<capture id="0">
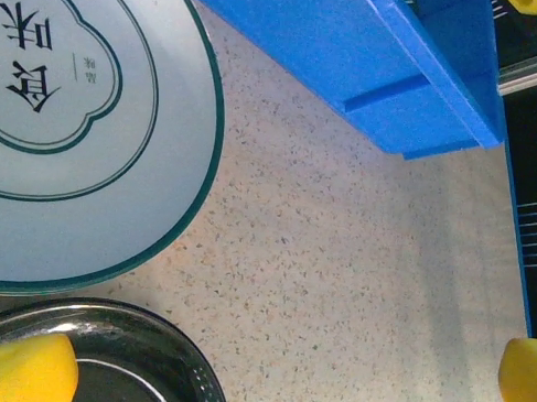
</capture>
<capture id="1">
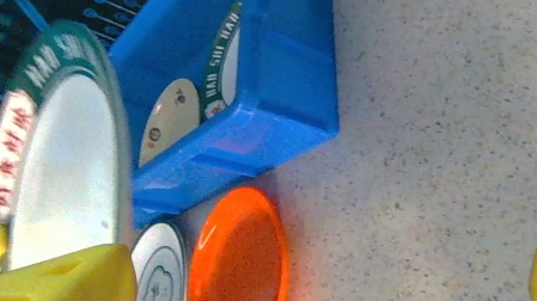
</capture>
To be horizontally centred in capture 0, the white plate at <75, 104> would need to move right.
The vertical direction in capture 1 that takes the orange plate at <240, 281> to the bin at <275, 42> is up.
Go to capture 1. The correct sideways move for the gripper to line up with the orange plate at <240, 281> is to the left.
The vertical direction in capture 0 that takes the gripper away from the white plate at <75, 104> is down.
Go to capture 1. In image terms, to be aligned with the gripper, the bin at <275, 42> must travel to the right.
